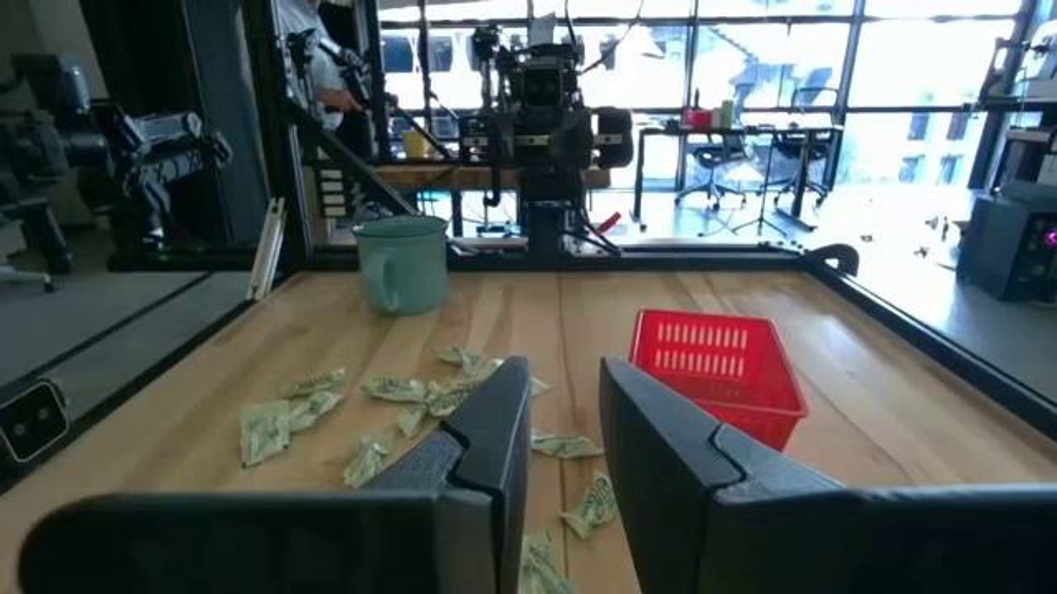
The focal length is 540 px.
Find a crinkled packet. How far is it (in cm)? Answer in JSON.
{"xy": [266, 418], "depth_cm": 41.2}
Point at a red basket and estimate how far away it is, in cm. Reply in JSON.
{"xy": [714, 355], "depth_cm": 47.0}
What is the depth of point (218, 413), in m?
0.43
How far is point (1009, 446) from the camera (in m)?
0.38
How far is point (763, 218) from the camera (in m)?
3.75
